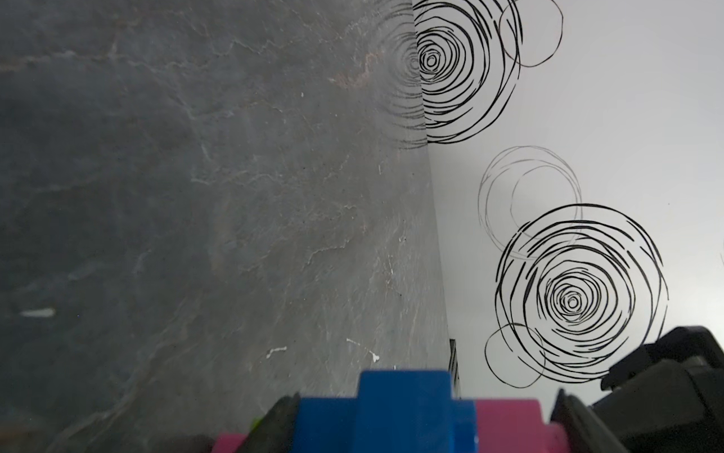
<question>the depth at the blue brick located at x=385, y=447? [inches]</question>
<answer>Around 2.7 in</answer>
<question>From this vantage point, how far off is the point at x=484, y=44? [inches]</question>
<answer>Around 25.4 in</answer>
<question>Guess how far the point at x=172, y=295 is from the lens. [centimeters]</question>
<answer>Around 12.3 cm</answer>
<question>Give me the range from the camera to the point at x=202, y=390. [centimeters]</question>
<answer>Around 13.1 cm</answer>
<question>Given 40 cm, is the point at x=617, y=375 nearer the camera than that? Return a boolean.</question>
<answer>True</answer>
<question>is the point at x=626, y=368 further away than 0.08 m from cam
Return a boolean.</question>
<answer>True</answer>
